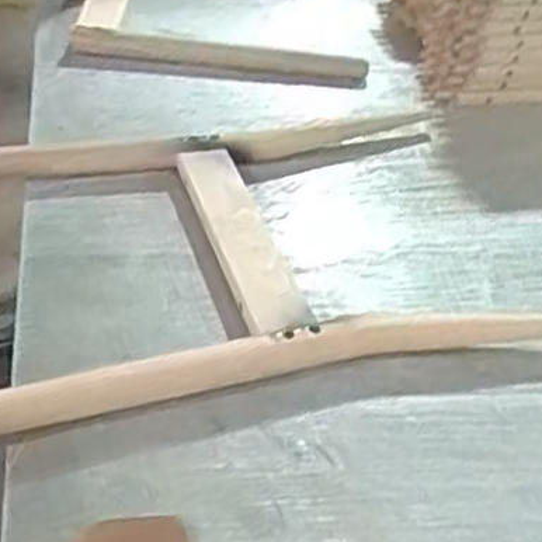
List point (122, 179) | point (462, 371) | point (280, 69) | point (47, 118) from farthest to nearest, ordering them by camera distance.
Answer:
point (280, 69) > point (47, 118) > point (122, 179) > point (462, 371)

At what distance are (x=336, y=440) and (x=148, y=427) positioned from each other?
0.156 meters

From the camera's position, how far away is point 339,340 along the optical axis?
789mm

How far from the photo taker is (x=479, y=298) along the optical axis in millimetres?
905

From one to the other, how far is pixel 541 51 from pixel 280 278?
617 mm

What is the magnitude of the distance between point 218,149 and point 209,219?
0.102 m

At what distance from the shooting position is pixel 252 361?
76.5cm

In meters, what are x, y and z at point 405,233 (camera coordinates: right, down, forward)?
(0.148, -0.041, 0.980)

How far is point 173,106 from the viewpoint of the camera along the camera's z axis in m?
1.185

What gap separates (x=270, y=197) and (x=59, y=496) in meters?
0.465

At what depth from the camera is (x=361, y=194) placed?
1.038 meters

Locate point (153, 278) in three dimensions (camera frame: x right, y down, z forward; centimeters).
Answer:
(-11.7, 0.8, 88.2)

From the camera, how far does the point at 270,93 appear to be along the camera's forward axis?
1231 mm

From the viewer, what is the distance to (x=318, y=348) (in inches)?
30.82

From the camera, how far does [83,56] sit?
1.265 meters

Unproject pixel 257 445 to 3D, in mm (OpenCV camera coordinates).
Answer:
(-11, 144, 722)

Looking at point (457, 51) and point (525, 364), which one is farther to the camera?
point (457, 51)

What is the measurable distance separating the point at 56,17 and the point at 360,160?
61.5 centimetres

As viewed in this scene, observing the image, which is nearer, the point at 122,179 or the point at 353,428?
the point at 353,428

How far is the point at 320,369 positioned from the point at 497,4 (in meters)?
0.650

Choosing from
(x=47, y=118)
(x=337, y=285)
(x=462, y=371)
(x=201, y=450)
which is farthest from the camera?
(x=47, y=118)

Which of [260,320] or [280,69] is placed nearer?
[260,320]

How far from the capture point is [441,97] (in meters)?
1.275
